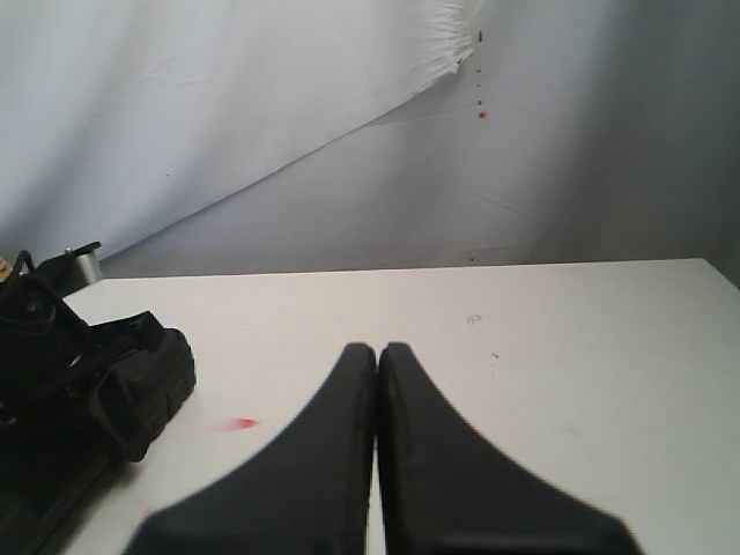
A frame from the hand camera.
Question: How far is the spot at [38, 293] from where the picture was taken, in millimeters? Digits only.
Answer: 349

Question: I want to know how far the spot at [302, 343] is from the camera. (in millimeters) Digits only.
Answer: 560

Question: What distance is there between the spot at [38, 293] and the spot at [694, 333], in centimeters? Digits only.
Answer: 54.5

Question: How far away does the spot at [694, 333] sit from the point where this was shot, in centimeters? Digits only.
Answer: 54.3

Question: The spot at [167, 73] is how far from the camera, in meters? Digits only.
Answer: 0.856

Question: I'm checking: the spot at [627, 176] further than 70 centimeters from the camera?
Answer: Yes

